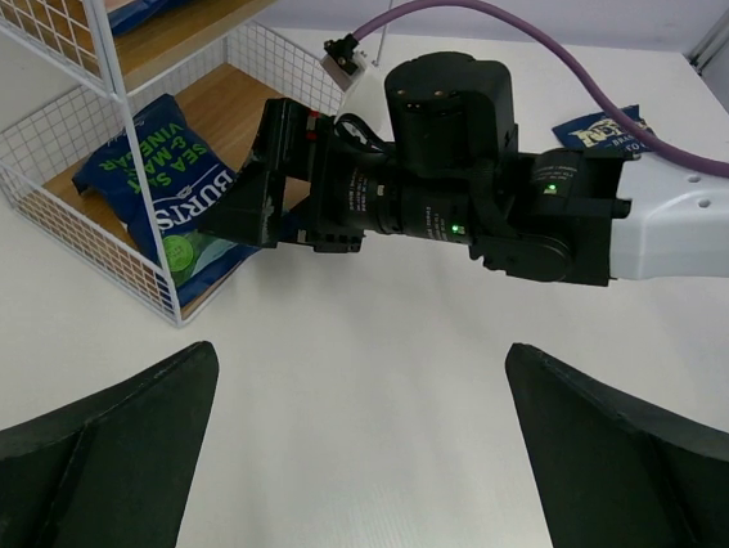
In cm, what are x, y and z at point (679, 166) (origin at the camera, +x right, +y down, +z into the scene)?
(17.8, -6.1, 28.1)

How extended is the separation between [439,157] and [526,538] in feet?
1.021

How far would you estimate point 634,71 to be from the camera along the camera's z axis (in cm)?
81.3

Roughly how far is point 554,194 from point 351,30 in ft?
1.797

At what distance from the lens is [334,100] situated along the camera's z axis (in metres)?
0.626

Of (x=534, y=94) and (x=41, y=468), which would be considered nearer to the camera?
(x=41, y=468)

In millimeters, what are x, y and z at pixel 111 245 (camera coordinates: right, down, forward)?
(-206, -23, 409)

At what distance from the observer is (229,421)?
15.69 inches

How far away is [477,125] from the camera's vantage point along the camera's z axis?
0.278 metres

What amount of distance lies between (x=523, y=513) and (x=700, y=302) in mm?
347

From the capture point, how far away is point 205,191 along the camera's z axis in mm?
447

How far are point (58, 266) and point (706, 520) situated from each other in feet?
1.613

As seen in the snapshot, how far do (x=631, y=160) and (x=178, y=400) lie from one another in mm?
286

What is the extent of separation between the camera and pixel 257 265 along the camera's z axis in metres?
0.481

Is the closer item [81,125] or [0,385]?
[0,385]

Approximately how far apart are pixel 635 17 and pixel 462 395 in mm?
733

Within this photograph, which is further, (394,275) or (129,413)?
(394,275)

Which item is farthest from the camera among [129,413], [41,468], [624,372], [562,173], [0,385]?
[624,372]

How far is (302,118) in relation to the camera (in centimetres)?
35.0

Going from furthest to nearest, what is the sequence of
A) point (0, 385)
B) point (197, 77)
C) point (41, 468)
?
point (197, 77) → point (0, 385) → point (41, 468)

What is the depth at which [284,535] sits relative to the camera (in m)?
0.363

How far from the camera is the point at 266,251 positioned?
1.610ft

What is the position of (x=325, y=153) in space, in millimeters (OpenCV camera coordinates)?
(-27, -84, 355)
